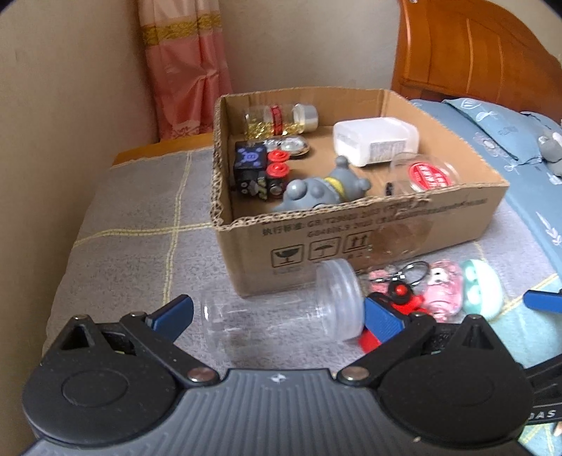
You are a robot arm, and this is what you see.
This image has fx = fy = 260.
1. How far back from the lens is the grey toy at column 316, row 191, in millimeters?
184 millimeters
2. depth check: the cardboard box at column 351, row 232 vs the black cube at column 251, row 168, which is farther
the black cube
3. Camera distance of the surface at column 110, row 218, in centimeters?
25 centimeters
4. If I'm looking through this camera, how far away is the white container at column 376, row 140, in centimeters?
24 centimeters
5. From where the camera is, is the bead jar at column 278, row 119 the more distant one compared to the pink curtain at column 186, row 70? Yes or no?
no
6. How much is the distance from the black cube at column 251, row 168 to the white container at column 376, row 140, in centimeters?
13 centimeters
